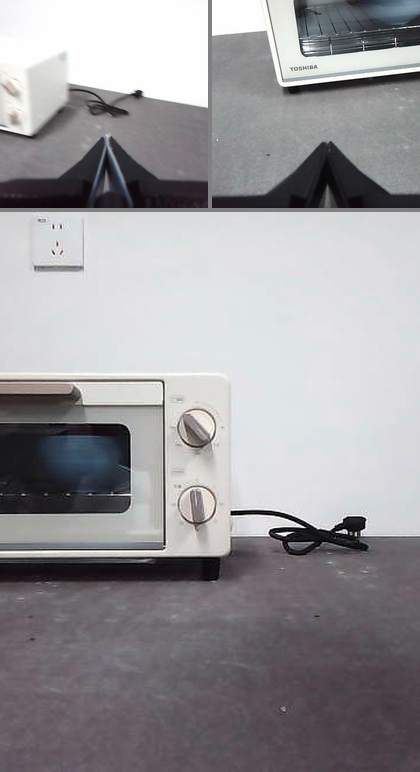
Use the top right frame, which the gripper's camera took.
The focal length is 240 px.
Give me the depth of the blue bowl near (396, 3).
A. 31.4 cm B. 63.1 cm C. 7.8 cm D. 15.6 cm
A. 31.4 cm
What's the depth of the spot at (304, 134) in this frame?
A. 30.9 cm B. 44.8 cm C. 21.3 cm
A. 30.9 cm
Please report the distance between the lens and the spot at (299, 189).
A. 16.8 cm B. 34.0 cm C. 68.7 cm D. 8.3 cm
D. 8.3 cm
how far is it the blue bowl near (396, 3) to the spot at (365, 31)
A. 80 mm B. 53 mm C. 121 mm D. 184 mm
B. 53 mm
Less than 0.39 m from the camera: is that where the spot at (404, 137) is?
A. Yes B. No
A. Yes
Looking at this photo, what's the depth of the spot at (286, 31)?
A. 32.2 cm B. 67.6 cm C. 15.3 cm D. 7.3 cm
A. 32.2 cm
